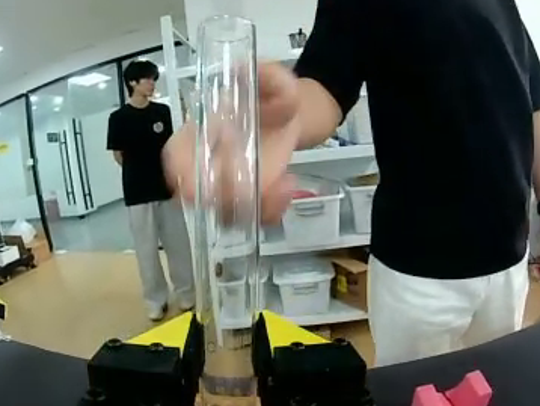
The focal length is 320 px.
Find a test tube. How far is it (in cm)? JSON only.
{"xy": [228, 187], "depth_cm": 10.8}
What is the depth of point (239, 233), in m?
0.11
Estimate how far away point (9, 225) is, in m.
3.79
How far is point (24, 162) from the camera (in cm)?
386.4
